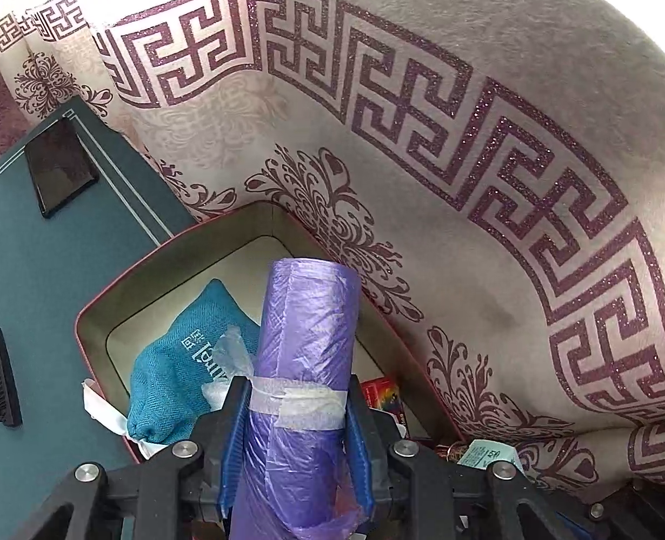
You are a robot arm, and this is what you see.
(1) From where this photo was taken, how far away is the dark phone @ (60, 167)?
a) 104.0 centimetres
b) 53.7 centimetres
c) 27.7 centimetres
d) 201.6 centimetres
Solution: c
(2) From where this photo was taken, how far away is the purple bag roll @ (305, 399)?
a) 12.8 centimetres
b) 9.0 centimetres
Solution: b
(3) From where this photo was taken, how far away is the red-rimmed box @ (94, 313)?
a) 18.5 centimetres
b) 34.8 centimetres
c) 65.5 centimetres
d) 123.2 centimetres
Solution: a
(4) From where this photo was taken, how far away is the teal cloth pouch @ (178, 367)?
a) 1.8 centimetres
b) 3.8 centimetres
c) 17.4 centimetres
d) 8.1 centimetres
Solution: c
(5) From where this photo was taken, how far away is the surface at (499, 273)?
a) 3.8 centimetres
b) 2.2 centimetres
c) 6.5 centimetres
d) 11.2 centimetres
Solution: d
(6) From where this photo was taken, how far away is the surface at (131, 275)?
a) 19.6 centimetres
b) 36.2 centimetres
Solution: a
